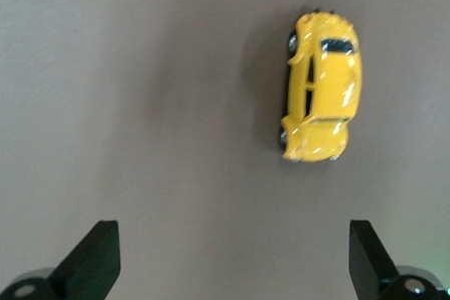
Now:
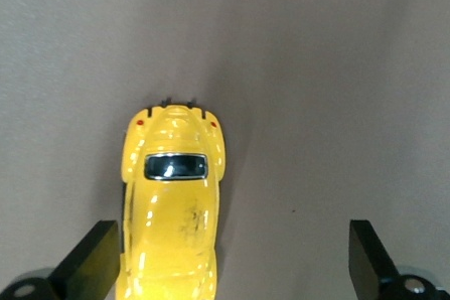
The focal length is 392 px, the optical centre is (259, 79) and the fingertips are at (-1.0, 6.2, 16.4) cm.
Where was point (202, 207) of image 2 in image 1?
[354, 73]
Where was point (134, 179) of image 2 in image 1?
[311, 54]
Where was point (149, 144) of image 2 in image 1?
[319, 32]
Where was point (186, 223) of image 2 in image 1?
[347, 81]
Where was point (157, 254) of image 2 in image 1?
[328, 101]
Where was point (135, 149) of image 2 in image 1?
[307, 37]
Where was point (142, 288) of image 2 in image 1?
[309, 128]
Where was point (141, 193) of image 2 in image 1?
[319, 62]
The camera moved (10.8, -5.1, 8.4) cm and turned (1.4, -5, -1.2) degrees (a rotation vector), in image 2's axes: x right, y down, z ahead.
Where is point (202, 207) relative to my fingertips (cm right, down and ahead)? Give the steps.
Match in image 1: (354, 73)
Lens distortion: small
Without the rotation = (354, 73) rotated by (-1.4, 5, 1.2) degrees = (391, 85)
Disparity in x = 391 - 202 = 189 px
Pixels from centre = 391 - 259 = 132 px
Depth = (focal length · move right - pixels from centre · move ahead) / disparity = (392 · 10.8 - 132 · 8.4) / 189 = (4233.6 - 1108.8) / 189 = 3124.8 / 189 = 16.5 cm
Right of the camera = (x - centre x) · depth / focal length = (202 - 259) · 16.5 / 392 = -2.4 cm
Down from the camera = (y - centre y) · depth / focal length = (207 - 79) · 16.5 / 392 = 5.4 cm
From the fingertips = (right, down, depth) - fingertips = (-2.4, 5.4, 16.5) - (-1.0, 6.2, 16.4) = (-1.4, -0.8, 0.1) cm
Between the fingers? yes
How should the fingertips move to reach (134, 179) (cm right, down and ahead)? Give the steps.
Match in image 1: (311, 54)
Lens distortion: small
Without the rotation = (311, 54) rotated by (-1.4, 5, 1.2) degrees = (347, 65)
Disparity in x = 347 - 134 = 213 px
Pixels from centre = 347 - 259 = 88 px
Depth = (focal length · move right - pixels from centre · move ahead) / disparity = (392 · 10.8 - 88 · 8.4) / 213 = (4233.6 - 739.2) / 213 = 3494.4 / 213 = 16.4 cm
Right of the camera = (x - centre x) · depth / focal length = (134 - 259) · 16.4 / 392 = -5.2 cm
Down from the camera = (y - centre y) · depth / focal length = (179 - 79) · 16.4 / 392 = 4.2 cm
From the fingertips = (right, down, depth) - fingertips = (-5.2, 4.2, 16.4) - (-1.0, 6.2, 16.4) = (-4.2, -2.0, 0.0) cm
Between the fingers? no
